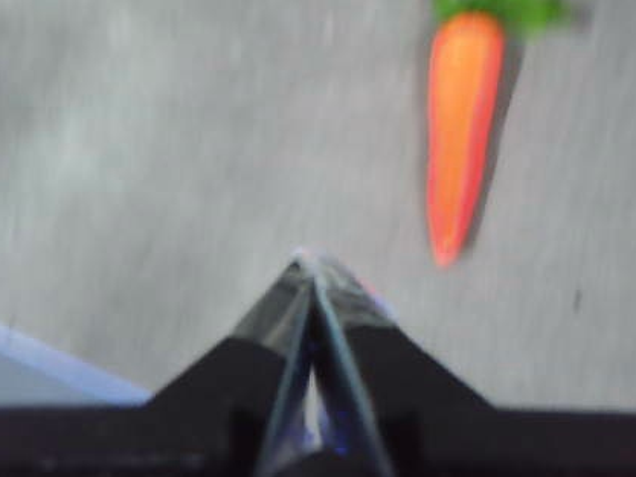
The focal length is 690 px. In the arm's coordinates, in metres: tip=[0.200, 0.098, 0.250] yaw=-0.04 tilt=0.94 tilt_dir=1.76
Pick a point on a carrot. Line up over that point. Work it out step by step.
Carrot: pixel (465, 121)
Spot straight below the gripper: (462, 441)
Error right in the picture ≈ 0.024 m
Error up in the picture ≈ 0.158 m
Picture right, in the arm's axes = (cos(yaw), sin(yaw)) = (cos(-0.04), sin(-0.04)) = (0.999, -0.040)
Picture up, in the arm's axes = (-sin(yaw), cos(yaw)) = (0.040, 0.999)
Move = error right · picture right + error up · picture up = 0.024 · (0.999, -0.040) + 0.158 · (0.040, 0.999) = (0.030, 0.157) m
Goal = tip + move = (0.200, 0.098) + (0.030, 0.157) = (0.230, 0.255) m
Distance to move = √(0.030² + 0.157²) = 0.160 m
Lined up before the move (within 0.02 m)? 0.160 ≥ 0.02, so no
